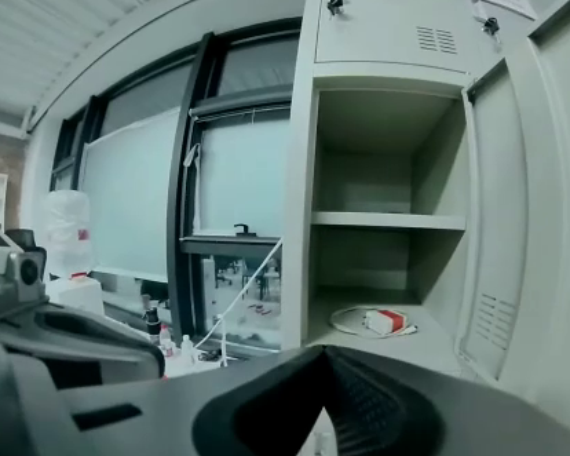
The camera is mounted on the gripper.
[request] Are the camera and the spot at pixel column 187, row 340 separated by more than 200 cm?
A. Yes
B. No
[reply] B.
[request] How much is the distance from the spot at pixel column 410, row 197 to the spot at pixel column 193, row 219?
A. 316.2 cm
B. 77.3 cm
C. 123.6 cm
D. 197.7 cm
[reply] C.
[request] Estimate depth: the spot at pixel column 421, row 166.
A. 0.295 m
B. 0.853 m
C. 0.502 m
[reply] C.
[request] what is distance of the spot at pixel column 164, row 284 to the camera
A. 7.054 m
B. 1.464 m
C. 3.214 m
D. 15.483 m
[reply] B.
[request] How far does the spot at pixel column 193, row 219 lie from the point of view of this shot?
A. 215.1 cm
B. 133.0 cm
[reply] B.
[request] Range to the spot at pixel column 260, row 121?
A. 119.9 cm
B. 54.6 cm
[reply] A.
